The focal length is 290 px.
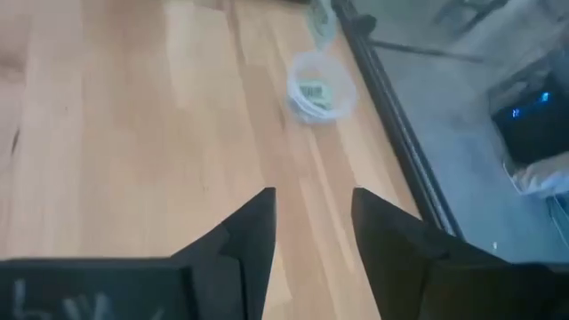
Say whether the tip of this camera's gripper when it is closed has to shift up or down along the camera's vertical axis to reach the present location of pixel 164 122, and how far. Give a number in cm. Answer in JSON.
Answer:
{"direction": "up", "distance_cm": 6.3}

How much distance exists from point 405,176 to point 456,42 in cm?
332.5

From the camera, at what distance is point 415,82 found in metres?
2.43

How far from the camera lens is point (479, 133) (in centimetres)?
249.9

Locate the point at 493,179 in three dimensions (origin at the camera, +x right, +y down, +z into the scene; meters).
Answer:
(1.677, 0.150, 2.274)

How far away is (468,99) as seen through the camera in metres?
2.68

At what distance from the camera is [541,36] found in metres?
2.85

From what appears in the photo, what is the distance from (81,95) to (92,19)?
0.387ft

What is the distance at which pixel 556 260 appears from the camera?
2.10 meters

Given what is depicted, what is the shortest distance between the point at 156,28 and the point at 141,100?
125 millimetres

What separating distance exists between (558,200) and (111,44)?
3339 millimetres

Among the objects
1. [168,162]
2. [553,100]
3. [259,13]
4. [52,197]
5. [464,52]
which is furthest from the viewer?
[464,52]

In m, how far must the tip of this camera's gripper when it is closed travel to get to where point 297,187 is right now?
0.27

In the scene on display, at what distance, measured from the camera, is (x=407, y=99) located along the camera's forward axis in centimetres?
226.6

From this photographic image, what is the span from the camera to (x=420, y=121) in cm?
220.7

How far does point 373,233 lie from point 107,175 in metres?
0.29

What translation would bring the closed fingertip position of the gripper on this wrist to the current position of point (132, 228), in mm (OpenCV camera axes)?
(-155, 47, 167)

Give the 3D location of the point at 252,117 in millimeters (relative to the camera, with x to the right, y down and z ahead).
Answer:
(-42, -58, 396)

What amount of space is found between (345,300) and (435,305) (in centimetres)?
30.8

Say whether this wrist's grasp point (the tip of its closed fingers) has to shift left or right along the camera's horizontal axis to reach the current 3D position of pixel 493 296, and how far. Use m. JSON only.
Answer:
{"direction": "right", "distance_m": 0.023}

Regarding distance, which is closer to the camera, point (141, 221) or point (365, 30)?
point (141, 221)

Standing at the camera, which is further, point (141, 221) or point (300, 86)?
point (300, 86)

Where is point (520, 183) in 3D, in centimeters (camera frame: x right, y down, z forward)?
(197.9, 19.5, 237.8)

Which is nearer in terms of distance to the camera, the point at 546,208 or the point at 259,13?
the point at 259,13

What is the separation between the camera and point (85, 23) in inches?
13.81

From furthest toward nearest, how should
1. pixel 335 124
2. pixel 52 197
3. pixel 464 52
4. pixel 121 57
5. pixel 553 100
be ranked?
pixel 464 52, pixel 553 100, pixel 335 124, pixel 121 57, pixel 52 197

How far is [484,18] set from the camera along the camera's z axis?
3.08 metres
